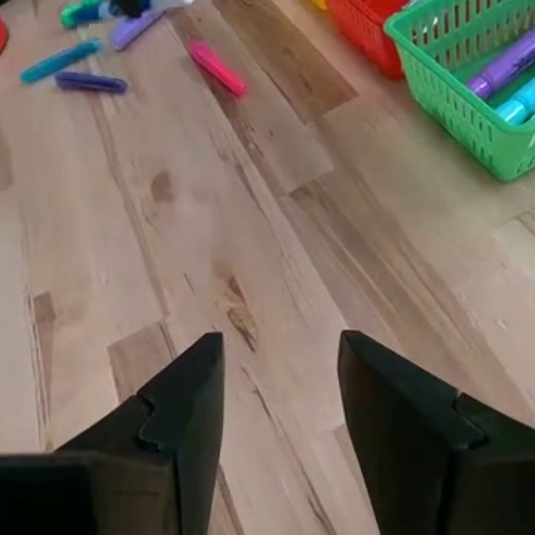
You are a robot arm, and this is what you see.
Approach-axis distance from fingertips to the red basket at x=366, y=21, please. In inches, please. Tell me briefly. 9.3 in ahead.
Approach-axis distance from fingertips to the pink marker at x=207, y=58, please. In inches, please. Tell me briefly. 13.3 in ahead.
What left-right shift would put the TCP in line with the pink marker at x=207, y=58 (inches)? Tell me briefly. 1.5 in left, approximately.
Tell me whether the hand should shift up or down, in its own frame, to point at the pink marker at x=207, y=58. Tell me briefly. It's up in the gripper's frame.
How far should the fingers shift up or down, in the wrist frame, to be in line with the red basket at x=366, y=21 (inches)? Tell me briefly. 3.7 in up.
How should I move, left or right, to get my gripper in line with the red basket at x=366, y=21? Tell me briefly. The answer is right.
